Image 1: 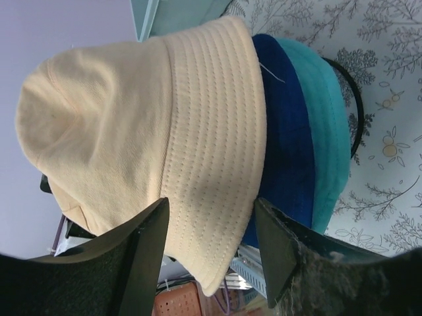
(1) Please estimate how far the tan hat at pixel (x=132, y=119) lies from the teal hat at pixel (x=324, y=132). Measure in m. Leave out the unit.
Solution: 0.125
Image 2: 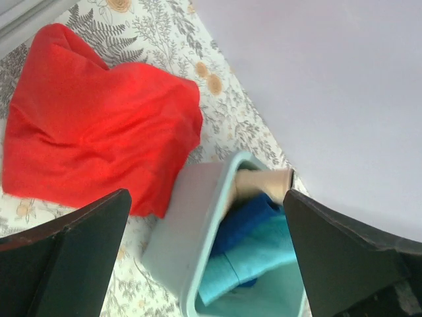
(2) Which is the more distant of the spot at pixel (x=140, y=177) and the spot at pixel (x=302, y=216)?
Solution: spot at pixel (x=140, y=177)
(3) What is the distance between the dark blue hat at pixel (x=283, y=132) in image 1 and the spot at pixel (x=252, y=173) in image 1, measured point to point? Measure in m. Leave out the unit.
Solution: 0.036
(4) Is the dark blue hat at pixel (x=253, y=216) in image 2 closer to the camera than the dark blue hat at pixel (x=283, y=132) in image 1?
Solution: No.
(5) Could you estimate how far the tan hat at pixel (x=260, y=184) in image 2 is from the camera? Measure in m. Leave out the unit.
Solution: 0.314
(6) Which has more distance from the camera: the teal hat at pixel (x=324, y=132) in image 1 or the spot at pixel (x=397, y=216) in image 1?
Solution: spot at pixel (x=397, y=216) in image 1
